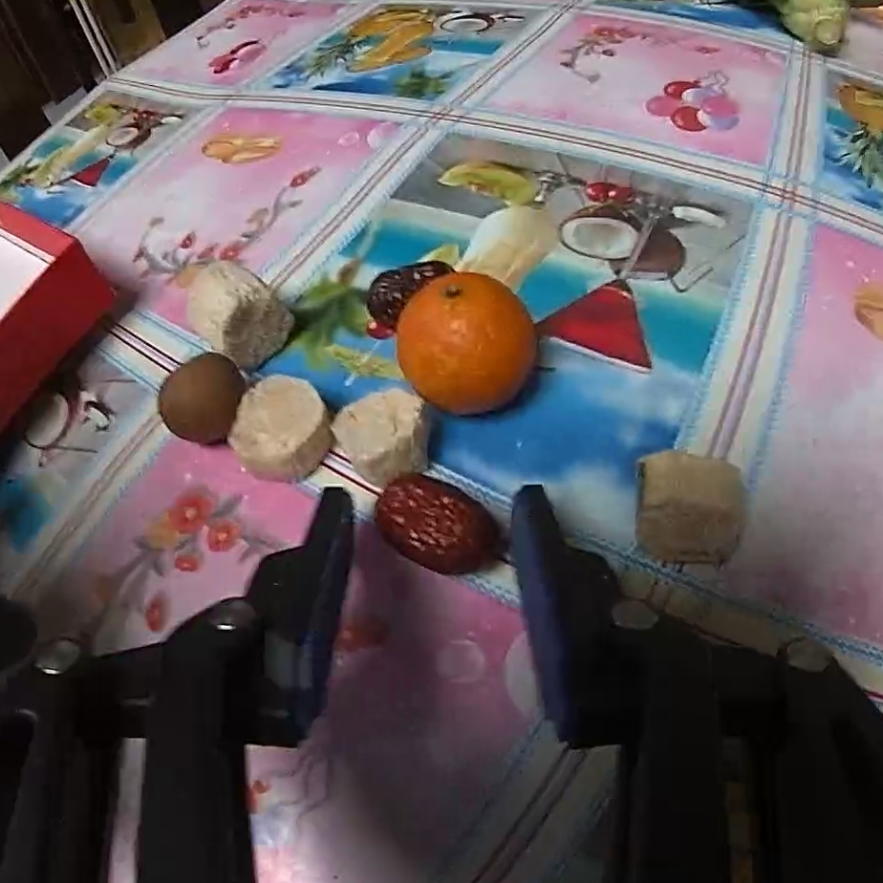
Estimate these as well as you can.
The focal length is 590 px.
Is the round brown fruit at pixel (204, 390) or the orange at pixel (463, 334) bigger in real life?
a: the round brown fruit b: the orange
b
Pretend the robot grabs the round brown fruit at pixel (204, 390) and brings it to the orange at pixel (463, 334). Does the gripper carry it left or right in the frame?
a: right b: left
a
